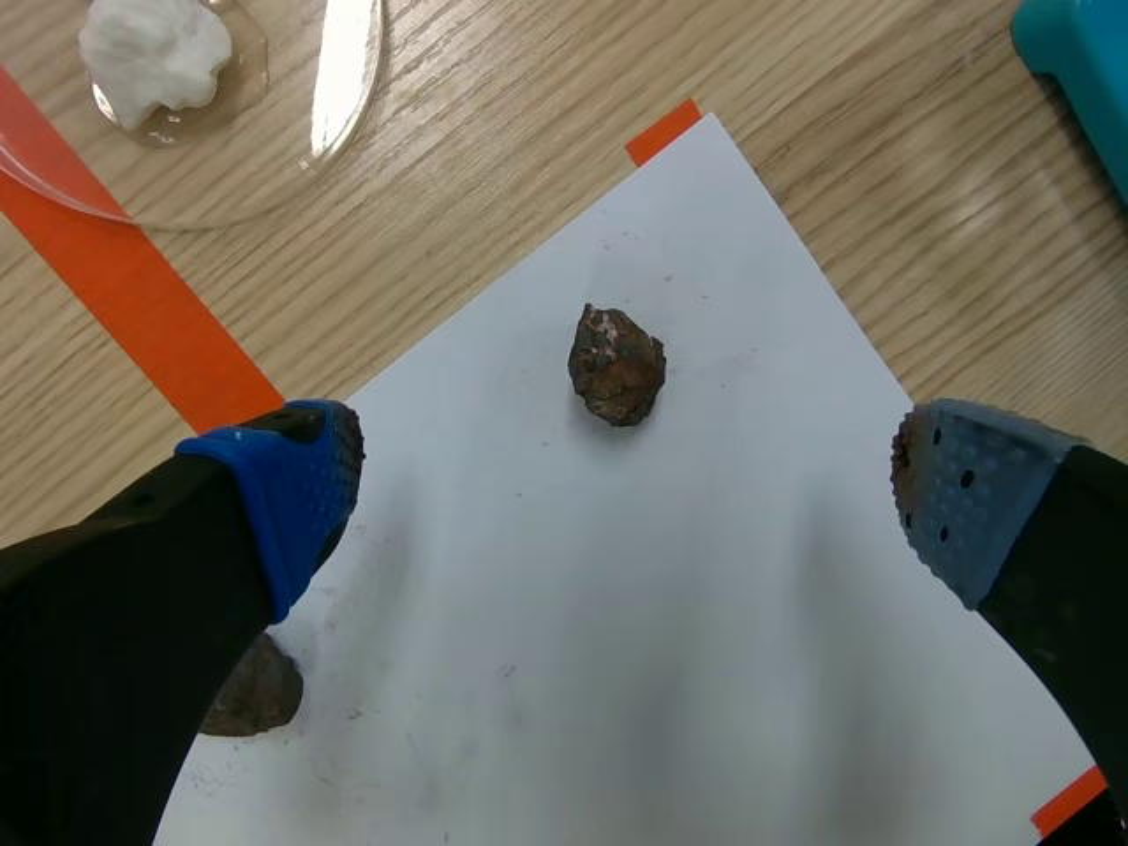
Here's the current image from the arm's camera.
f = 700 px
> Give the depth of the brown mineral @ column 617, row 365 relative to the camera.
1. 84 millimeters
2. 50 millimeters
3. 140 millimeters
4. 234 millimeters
3.
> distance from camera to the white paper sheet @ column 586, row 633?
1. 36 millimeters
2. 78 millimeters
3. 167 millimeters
3.
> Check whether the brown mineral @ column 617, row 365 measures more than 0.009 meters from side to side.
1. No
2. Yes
2.
